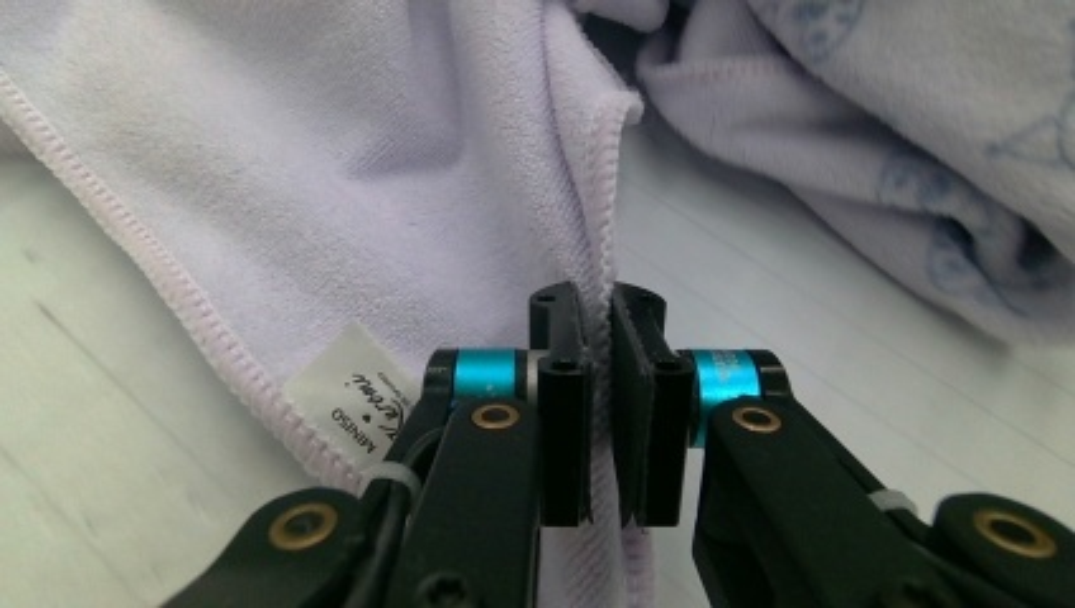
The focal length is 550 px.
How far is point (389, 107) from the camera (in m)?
0.127
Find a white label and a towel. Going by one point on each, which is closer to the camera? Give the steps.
White label: at (353, 393), depth ~ 9.5 cm
Towel: at (954, 196), depth ~ 12.4 cm
Compare the depths: 9.5 < 12.4
Closer to the camera: white label
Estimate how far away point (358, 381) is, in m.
0.096
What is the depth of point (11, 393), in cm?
10.6
